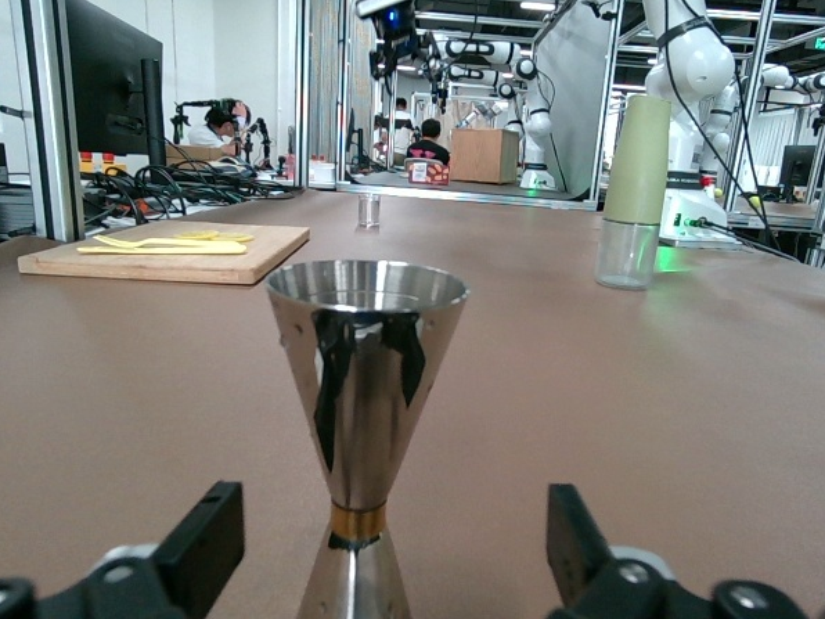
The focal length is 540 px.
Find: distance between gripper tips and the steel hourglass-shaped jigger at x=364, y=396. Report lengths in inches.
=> About 2.1 inches.
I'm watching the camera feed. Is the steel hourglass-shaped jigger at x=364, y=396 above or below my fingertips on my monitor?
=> Above.
